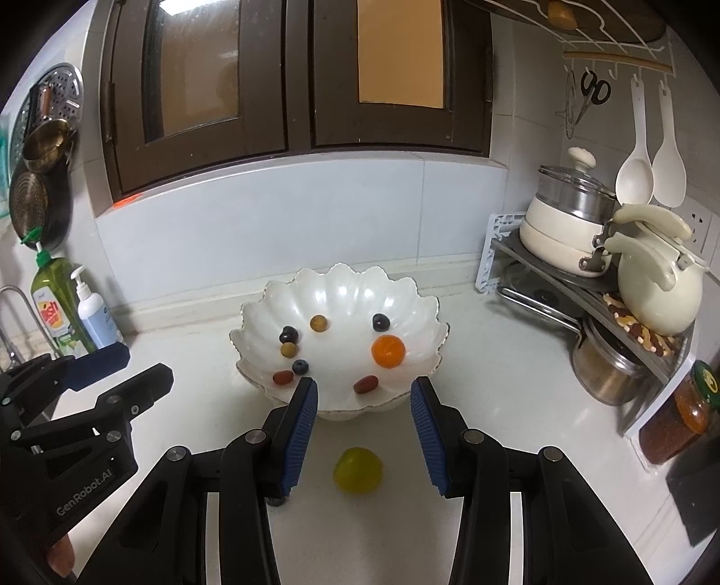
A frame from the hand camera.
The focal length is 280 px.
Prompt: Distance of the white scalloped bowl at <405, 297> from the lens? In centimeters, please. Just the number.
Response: 42.9

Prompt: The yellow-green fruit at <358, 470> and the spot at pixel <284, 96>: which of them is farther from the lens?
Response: spot at pixel <284, 96>

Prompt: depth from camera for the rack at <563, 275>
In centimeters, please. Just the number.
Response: 33.1

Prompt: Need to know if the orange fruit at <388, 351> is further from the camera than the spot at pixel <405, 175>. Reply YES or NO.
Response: NO

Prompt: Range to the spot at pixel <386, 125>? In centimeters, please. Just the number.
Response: 41.5

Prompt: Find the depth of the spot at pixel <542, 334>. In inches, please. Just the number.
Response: 16.9

